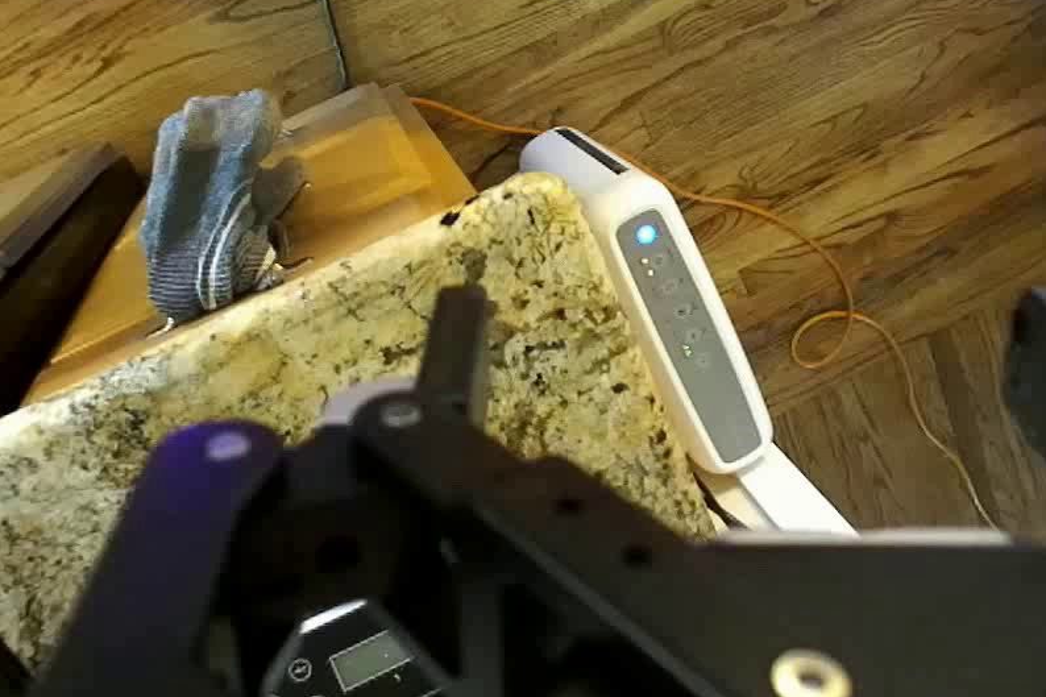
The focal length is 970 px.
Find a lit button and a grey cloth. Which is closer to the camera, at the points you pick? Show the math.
Lit button: pixel (647, 236), depth ≈ 114.4 cm
Grey cloth: pixel (211, 194), depth ≈ 74.3 cm
Depths: 74.3 < 114.4
Closer to the camera: grey cloth
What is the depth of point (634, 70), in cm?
161.5
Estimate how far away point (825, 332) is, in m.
1.861
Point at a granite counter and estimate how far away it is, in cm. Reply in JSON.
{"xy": [568, 326], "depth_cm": 63.1}
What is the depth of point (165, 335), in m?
0.625
